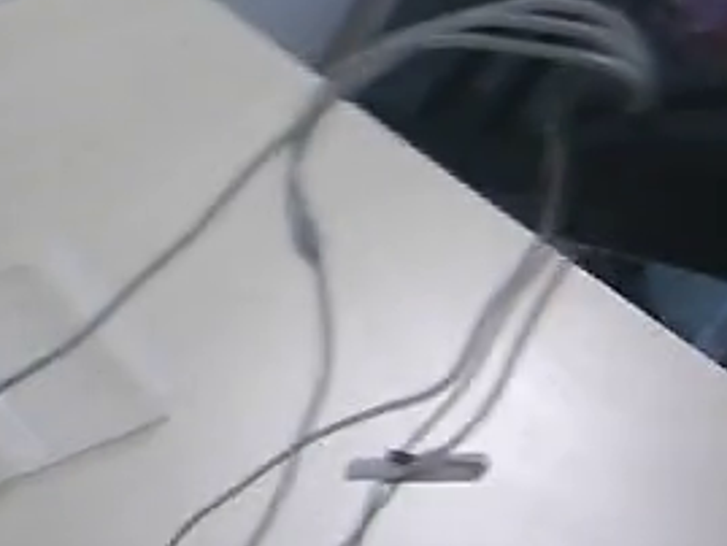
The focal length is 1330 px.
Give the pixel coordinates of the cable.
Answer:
(312,255)

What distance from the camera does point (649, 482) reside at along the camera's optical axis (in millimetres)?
751

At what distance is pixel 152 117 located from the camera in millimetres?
802

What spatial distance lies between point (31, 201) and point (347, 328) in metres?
0.182

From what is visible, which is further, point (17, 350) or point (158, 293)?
point (158, 293)

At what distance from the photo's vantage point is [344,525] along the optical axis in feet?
2.000

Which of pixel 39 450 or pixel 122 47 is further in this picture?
pixel 122 47

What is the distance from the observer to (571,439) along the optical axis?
29.47 inches

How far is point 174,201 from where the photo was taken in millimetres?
746

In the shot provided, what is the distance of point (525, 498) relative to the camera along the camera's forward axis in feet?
2.258

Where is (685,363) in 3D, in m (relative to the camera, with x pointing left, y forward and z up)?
(-0.210, 0.877, -0.059)

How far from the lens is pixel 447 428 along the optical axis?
27.63 inches

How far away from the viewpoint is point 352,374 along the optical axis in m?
0.701

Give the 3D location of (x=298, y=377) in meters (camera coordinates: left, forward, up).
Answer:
(0.033, 0.677, -0.053)

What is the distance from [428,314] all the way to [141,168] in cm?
18.6

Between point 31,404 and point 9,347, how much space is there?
0.035 m

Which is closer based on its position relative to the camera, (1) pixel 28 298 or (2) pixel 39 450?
(2) pixel 39 450

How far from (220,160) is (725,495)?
14.03 inches
